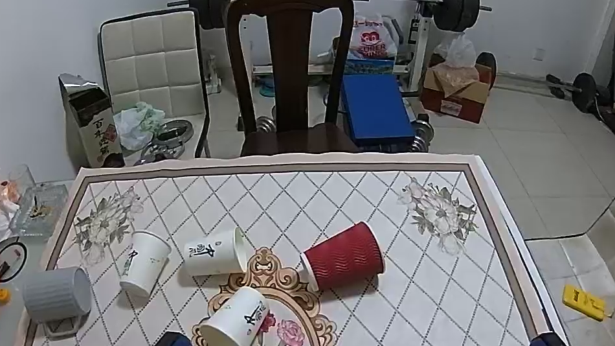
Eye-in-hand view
Operator: If someone behind the camera can't find the grey ribbed mug, should I say check to the right or left of the red ribbed paper cup?
Options: left | right
Robot: left
Operator: Suppose another picture is butted against this photo's left edge. Is the grey ribbed mug nearer that shared border than the opposite edge?
Options: no | yes
Robot: yes
